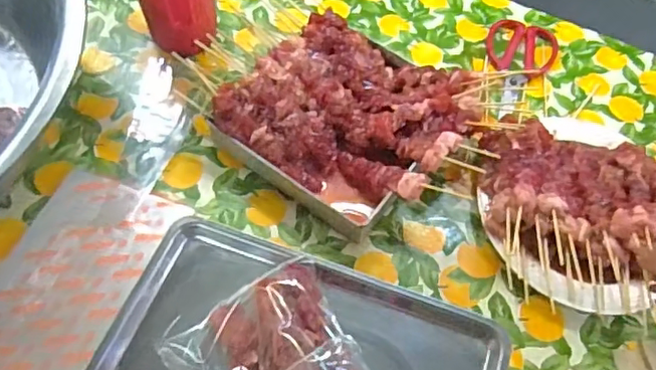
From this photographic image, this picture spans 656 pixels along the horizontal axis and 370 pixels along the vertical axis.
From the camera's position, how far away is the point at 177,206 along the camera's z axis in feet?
2.268

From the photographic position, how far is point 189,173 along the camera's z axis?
720 mm

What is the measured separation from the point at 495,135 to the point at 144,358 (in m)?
0.451

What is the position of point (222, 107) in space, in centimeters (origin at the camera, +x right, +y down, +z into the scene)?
(-11.7, -8.9, 66.9)

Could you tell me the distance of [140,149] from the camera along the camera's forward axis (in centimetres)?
74.1

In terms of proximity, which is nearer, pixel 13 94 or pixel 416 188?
pixel 416 188

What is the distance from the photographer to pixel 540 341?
2.062 feet

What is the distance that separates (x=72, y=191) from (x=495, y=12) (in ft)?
2.073

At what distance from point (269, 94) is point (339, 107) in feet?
0.282

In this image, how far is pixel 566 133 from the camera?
73.6 centimetres

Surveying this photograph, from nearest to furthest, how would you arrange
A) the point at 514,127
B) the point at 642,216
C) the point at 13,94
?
the point at 642,216
the point at 514,127
the point at 13,94

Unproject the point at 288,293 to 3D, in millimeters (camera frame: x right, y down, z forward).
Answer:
(-32, 89, 513)

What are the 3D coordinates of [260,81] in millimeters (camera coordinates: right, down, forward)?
(-78, -123, 696)

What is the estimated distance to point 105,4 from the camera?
858mm

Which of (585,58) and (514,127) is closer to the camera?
(514,127)

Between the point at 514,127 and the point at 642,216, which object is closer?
the point at 642,216

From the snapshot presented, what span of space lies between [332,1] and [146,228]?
0.427 meters

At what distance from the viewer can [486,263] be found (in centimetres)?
67.1

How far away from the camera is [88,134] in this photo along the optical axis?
0.746 m

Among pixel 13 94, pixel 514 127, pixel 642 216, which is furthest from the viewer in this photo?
pixel 13 94

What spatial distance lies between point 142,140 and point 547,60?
56.2 cm

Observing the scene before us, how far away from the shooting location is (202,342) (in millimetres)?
511

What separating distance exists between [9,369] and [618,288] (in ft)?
1.999
